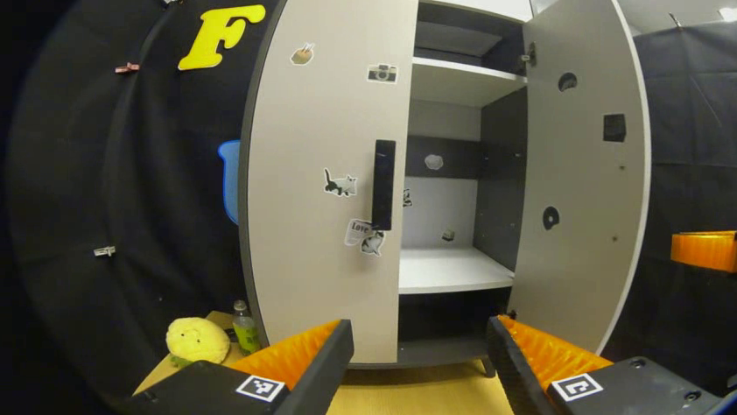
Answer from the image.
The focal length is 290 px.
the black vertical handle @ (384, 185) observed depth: 39.6cm
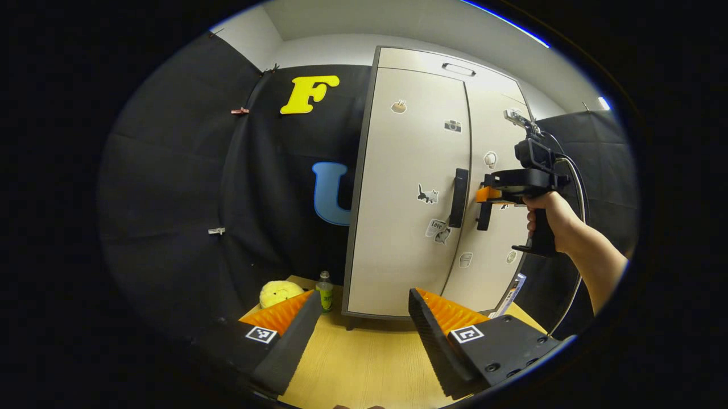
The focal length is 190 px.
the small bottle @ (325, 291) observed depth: 56.3cm
